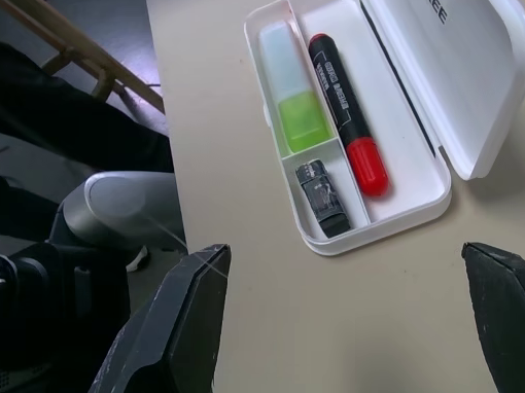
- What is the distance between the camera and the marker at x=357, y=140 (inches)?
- ~9.2 inches
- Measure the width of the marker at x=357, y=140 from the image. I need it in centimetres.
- ~1.6 centimetres
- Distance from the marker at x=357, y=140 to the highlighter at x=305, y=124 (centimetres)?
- ~3.7 centimetres
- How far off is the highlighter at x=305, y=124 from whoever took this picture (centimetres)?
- ~24.8 centimetres
